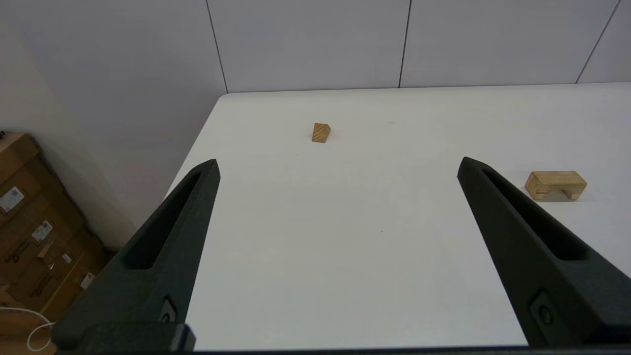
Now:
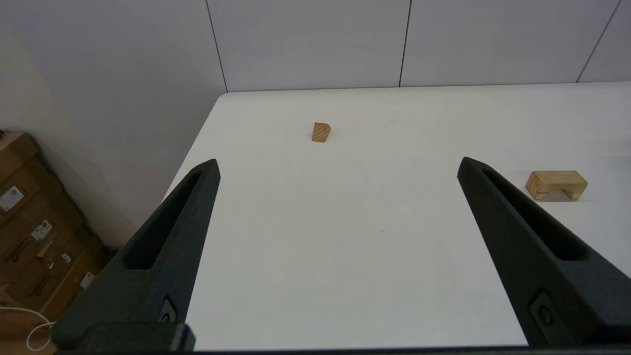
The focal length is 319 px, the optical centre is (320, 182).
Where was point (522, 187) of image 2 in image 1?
[522, 187]
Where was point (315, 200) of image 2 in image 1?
[315, 201]
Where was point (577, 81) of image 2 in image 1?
[576, 81]
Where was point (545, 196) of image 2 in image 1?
[544, 196]
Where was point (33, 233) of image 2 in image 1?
[34, 234]
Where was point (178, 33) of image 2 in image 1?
[179, 34]
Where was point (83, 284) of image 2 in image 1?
[83, 284]
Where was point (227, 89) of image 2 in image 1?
[227, 90]
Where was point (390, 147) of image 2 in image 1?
[390, 147]
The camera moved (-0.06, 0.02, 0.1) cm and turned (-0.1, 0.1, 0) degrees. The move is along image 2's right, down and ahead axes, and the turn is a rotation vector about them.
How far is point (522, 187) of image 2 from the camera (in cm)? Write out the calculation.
Match in image 1: (522, 187)
Lens distortion: small
Without the rotation = (522, 187) rotated by (0.1, -0.1, 0) degrees = (521, 186)
Parallax in x = 521 - 522 = -1 px, too small to triangulate
Estimated depth ≈ 47.0 cm
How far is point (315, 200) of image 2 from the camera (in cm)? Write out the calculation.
Match in image 1: (315, 201)
Lens distortion: small
Without the rotation = (315, 201) rotated by (0.1, -0.1, 0) degrees = (314, 200)
Parallax in x = 314 - 315 = -1 px, too small to triangulate
Estimated depth ≈ 45.7 cm
